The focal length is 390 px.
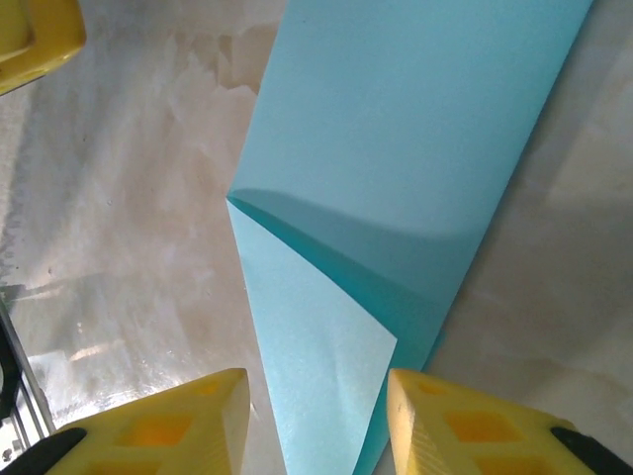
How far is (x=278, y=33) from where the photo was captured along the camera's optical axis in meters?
0.144

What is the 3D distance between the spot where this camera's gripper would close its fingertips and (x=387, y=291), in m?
0.036

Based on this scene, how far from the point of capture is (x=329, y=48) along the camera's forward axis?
0.129 meters

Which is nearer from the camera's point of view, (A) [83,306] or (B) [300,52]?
(B) [300,52]

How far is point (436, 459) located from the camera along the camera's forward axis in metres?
0.061

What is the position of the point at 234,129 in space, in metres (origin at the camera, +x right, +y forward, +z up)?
(-0.033, 0.159, 0.046)

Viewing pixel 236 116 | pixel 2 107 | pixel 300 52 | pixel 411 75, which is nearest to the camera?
pixel 411 75

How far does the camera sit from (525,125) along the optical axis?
0.093 meters

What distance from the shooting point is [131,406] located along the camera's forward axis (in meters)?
0.072

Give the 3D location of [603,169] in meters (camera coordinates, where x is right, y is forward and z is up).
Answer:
(0.062, 0.083, 0.016)

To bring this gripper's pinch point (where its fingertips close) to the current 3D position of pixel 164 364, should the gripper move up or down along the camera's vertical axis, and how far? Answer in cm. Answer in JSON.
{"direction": "down", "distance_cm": 2.5}

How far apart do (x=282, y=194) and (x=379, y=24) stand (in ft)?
0.207

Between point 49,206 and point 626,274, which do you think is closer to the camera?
point 626,274

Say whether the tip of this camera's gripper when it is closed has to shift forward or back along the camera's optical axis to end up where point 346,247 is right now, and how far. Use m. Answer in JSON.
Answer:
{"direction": "forward", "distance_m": 0.031}

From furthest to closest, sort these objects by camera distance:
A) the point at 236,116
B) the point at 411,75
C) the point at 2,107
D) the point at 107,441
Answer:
the point at 2,107, the point at 236,116, the point at 411,75, the point at 107,441

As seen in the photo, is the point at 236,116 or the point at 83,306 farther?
the point at 83,306

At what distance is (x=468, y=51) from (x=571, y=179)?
1.67 inches

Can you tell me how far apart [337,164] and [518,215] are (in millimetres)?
57

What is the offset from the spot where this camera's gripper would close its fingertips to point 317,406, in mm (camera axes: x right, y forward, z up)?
(0, 34, -19)

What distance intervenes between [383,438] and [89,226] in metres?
0.221

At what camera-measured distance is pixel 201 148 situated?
0.568 ft

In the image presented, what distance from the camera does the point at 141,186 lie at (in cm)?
20.5

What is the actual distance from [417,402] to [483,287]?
0.127ft

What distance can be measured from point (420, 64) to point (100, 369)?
24.0cm

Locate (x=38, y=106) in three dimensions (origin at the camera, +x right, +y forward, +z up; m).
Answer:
(-0.223, 0.309, 0.109)

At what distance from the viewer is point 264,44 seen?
0.148m

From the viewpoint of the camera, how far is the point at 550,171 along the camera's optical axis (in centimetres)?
8.9
